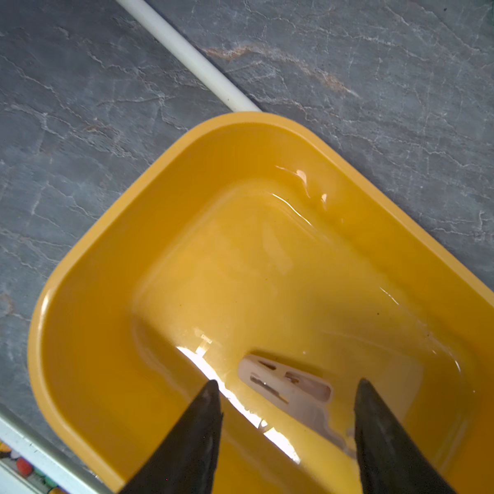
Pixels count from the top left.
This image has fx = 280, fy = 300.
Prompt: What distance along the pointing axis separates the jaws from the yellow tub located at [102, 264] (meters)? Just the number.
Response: 0.051

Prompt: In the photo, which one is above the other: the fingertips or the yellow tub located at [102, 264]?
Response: the yellow tub located at [102, 264]

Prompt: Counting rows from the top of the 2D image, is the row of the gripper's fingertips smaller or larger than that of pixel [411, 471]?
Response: smaller

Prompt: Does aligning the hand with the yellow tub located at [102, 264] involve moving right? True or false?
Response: false

